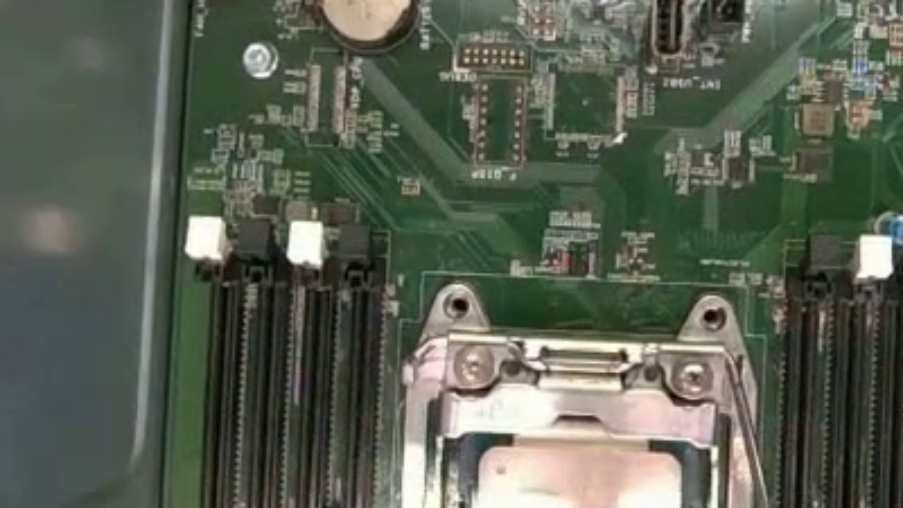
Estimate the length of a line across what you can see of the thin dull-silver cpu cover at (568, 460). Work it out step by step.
Actual size ≈ 7.7 cm
Opposite edges: (403, 453), (762, 469)
Apparent size = √((762 - 403)² + (469 - 453)²) = 359 px
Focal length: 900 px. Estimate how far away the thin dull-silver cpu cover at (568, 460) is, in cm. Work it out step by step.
Depth = focal length · actual size / apparent size = 900 · 7.7 / 359 = 19.3 cm
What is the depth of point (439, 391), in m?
0.190
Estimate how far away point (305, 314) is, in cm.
19.3
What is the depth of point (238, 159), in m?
0.197
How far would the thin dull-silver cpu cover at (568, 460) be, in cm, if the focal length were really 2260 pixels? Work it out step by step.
Depth = focal length · actual size / apparent size = 2260 · 7.7 / 359 = 48.5 cm
